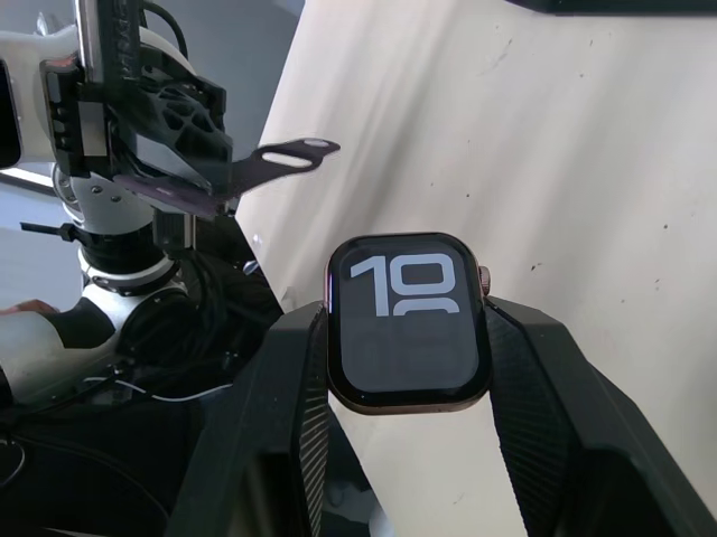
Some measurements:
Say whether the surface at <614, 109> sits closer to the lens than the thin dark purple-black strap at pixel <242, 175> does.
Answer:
Nope
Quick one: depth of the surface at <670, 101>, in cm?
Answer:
14.8 cm
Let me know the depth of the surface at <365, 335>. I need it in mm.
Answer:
94 mm
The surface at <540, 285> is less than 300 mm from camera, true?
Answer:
Yep
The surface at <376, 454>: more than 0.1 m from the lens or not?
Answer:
Yep
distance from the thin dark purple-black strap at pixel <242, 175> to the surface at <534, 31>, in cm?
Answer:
17.0 cm
